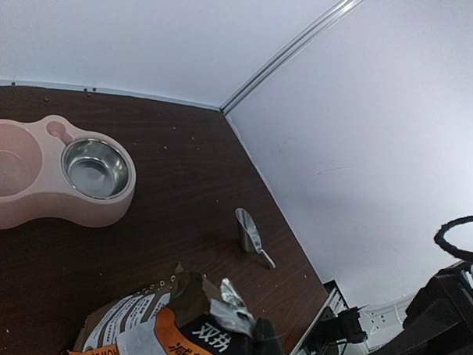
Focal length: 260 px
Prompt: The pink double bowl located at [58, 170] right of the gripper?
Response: no

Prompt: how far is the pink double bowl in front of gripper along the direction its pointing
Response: around 22.3 cm

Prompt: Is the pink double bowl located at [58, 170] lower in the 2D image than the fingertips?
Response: no

